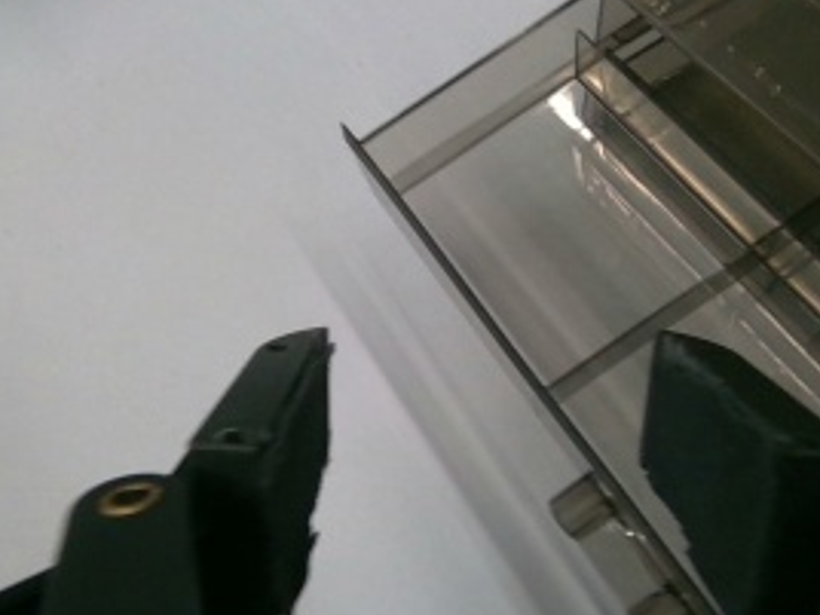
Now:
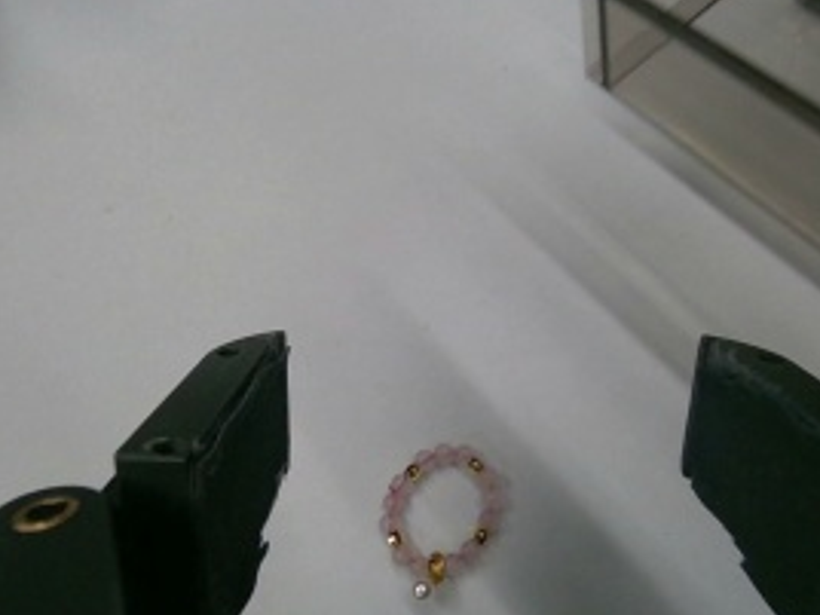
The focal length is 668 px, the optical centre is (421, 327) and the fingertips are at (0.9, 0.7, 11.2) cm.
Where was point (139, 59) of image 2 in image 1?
[51, 90]
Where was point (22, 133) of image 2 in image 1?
out of view
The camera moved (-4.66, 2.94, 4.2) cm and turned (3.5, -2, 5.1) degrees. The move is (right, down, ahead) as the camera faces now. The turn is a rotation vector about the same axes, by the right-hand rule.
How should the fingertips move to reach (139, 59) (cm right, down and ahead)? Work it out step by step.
In image 1: (51, 90)
Lens distortion: small
With the camera's turn undone = (51, 90) rotated by (-3.5, 2, -5.1) degrees = (70, 170)
Disparity in y = 170 - 59 = 111 px
Pixels from centre = 170 - 327 = -157 px
Depth = (focal length × move down - pixels from centre × move ahead) / disparity = (668 × 2.94 - (-157) × 4.2) / 111 = (1963.92 - (-659.4)) / 111 = 2623.32 / 111 = 23.6 cm
Right of the camera = (x - centre x) × depth / focal length = (139 - 421) × 23.6 / 668 = -10.0 cm
Down from the camera = (y - centre y) × depth / focal length = (59 - 327) × 23.6 / 668 = -9.5 cm
From the fingertips = (right, down, depth) - fingertips = (-10.0, -9.5, 23.6) - (0.9, 0.7, 11.2) = (-10.9, -10.2, 12.4) cm
If I closed now, would that point be between the fingertips? no
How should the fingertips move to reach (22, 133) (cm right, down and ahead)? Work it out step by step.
In image 1: out of view, so can't triangulate
Depth ≈ 22.9 cm
Right of the camera = (x - centre x) × depth / focal length = (22 - 421) × 22.9 / 668 = -13.7 cm
Down from the camera = (y - centre y) × depth / focal length = (133 - 327) × 22.9 / 668 = -6.7 cm
From the fingertips = (right, down, depth) - fingertips = (-13.7, -6.7, 22.9) - (0.9, 0.7, 11.2) = (-14.6, -7.4, 11.7) cm
If I closed now, would that point be between the fingertips? no
